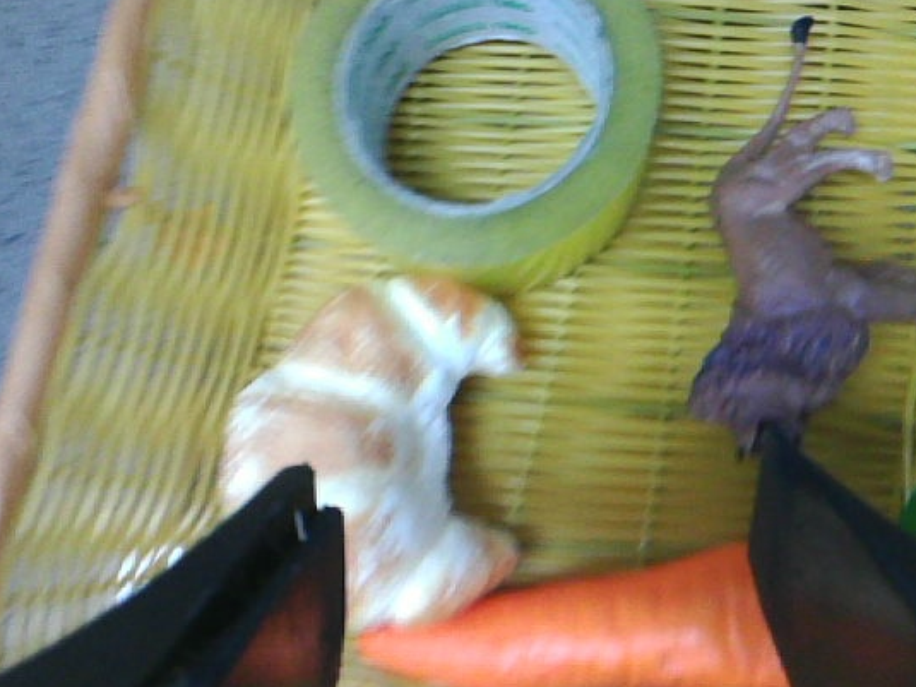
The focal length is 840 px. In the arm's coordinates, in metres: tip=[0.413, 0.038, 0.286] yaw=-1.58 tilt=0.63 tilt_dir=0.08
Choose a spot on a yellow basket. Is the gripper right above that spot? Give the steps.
Yellow basket: at (175, 280)
Where the gripper would land: (575, 520)
Gap right in the picture ≈ -0.121 m
Gap up in the picture ≈ 0.074 m
Picture right, in the arm's axes = (cos(yaw), sin(yaw)) = (cos(-1.58), sin(-1.58)) = (-0.009, -1.000)
Picture up, in the arm's axes = (-sin(yaw), cos(yaw)) = (1.000, -0.009)
Move = gap right × picture right + gap up × picture up = -0.121 × (-0.009, -1.000) + 0.074 × (1.000, -0.009) = (0.075, 0.120) m
Target = tip + move = (0.413, 0.038) + (0.075, 0.120) = (0.488, 0.158) m
Length of the move = √(0.075² + 0.120²) = 0.142 m
Lined up (within 0.02 m)? 0.142 ≥ 0.02, so no
